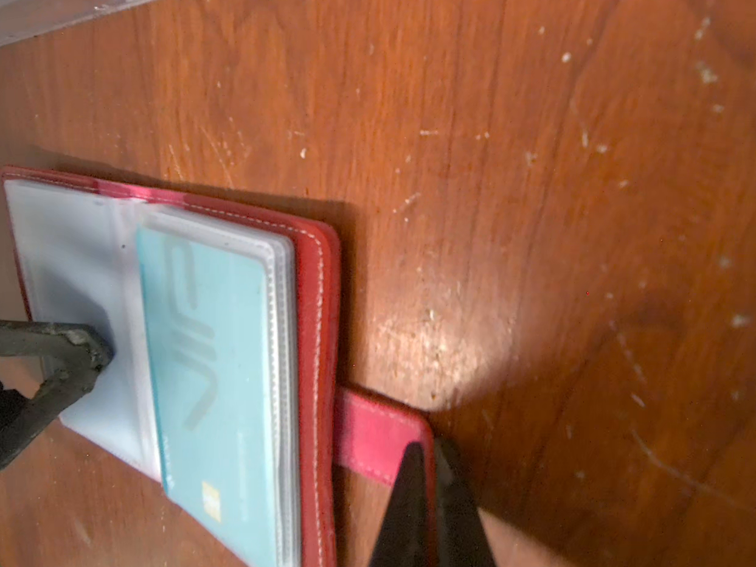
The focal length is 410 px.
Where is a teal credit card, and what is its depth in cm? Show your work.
Pixel: (204, 286)
Edge pixels: (202, 244), (235, 553)
Apparent span = √((235 - 202)² + (553 - 244)²) = 311 px
Physical span ≈ 8.4 cm
Distance from the camera = focal length × physical span / apparent span = 410 × 8.4 / 311 = 11.1 cm
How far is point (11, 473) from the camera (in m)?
0.236
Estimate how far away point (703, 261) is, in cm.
6.7
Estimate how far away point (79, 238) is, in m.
0.136
